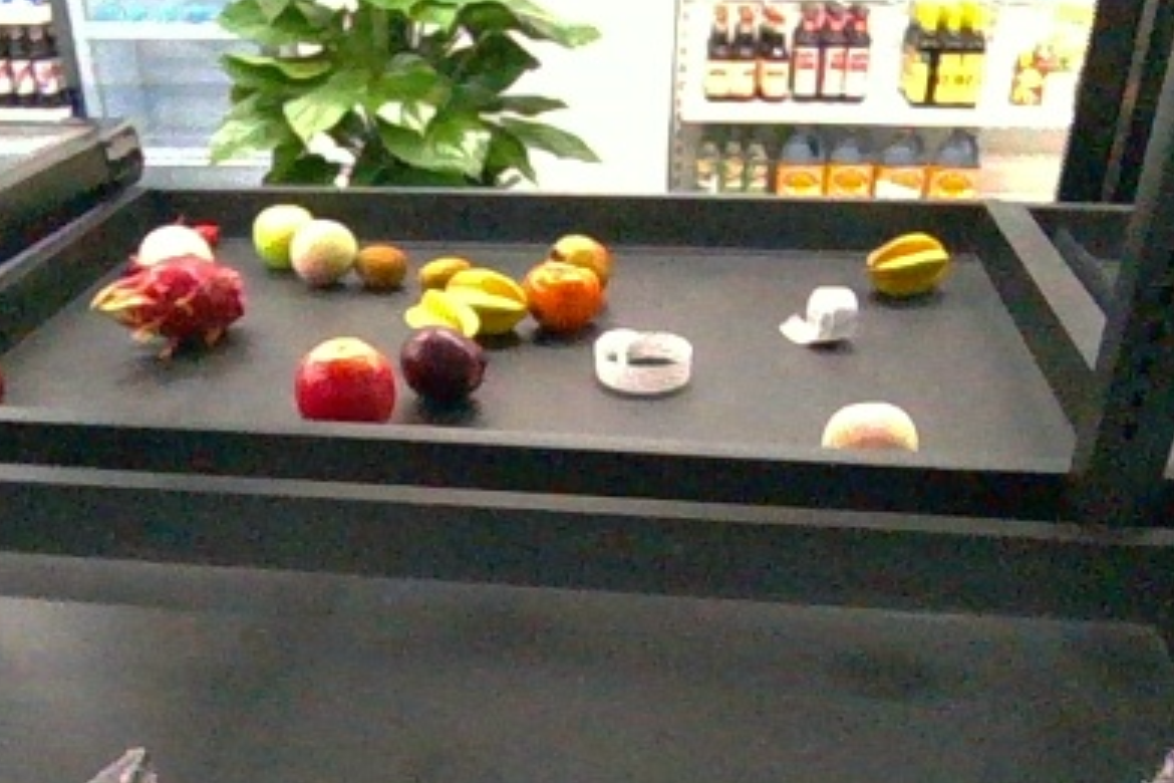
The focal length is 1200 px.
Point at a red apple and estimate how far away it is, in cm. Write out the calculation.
Pixel: (344, 377)
Endpoints: (296, 379), (392, 379)
Apparent size = 392 - 296 = 96 px
True size ≈ 8.8 cm
Depth = focal length * true size / apparent size = 1200 * 8.8 / 96 = 110.0 cm
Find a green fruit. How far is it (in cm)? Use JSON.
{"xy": [278, 224], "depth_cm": 149.6}
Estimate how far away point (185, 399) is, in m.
1.176
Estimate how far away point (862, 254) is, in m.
1.524
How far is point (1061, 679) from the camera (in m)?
0.780
